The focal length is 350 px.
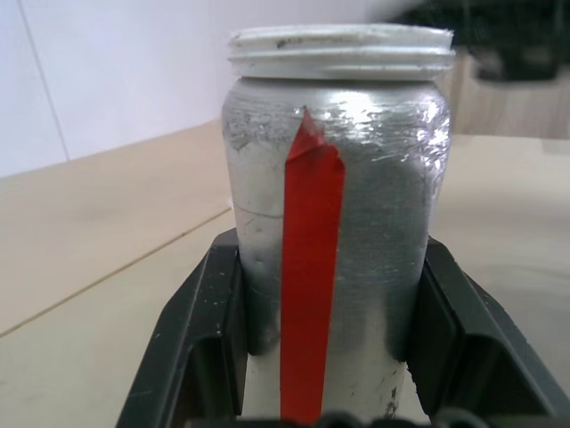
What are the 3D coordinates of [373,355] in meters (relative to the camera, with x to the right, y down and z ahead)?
(0.018, 0.029, 0.072)

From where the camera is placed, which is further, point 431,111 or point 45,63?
point 45,63

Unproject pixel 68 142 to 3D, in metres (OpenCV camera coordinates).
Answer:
(-0.381, -0.126, 0.609)

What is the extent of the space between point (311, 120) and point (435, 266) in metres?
0.04

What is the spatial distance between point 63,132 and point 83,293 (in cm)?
46.9

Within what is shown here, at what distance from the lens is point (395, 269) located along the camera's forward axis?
6.5 centimetres

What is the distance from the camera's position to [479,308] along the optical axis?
2.46 inches

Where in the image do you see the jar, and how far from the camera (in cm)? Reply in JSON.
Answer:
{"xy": [335, 223], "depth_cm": 5.8}

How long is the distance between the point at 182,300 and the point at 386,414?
5.8 cm

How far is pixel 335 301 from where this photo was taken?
65mm

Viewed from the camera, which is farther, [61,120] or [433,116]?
[61,120]

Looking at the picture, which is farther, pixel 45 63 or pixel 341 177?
pixel 45 63

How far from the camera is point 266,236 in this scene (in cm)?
6.5

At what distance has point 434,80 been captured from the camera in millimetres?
65

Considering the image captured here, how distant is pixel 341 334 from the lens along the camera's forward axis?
0.225 feet

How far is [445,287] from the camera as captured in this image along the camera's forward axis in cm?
6.7

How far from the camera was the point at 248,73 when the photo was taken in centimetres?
6.2

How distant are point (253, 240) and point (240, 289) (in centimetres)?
1.2
